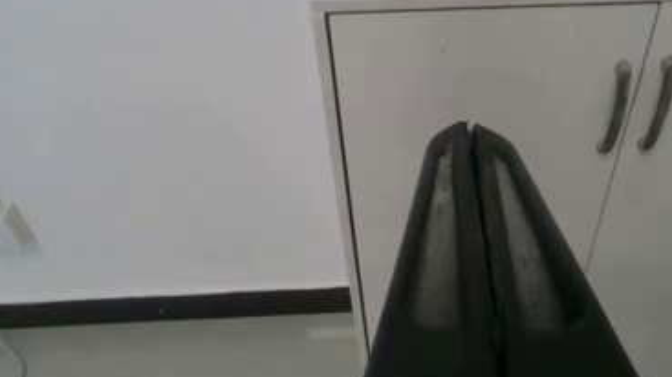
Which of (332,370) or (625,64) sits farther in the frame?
(332,370)

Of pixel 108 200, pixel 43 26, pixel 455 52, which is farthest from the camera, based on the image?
pixel 108 200

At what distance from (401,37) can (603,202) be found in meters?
0.250

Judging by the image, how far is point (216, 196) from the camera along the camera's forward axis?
88.8 cm

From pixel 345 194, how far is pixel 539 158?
16.0 cm

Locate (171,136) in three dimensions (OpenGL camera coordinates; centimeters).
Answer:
(-20.7, 6.8, -81.5)

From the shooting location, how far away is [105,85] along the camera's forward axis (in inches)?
30.13

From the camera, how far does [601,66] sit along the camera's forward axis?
1.350ft

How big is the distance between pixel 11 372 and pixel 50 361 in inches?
2.28

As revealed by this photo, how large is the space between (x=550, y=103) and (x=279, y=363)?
71.5 cm

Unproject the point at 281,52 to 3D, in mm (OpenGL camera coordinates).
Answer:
(-61, 159, -715)

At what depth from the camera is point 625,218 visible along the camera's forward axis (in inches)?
20.63

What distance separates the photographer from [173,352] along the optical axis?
1047 millimetres

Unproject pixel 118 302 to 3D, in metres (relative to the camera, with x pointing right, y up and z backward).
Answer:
(-0.350, -0.186, -1.057)

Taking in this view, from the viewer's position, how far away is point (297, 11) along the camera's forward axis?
2.199ft

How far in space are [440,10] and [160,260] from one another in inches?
28.75

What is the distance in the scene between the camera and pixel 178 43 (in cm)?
71.8

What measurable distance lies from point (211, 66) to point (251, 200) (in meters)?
0.222

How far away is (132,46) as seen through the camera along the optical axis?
72.6cm

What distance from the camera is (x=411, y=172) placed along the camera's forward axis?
48.4 centimetres

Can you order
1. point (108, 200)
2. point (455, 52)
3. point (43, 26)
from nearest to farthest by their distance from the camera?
point (455, 52), point (43, 26), point (108, 200)

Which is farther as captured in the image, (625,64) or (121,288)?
(121,288)

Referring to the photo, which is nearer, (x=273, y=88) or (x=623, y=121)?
(x=623, y=121)
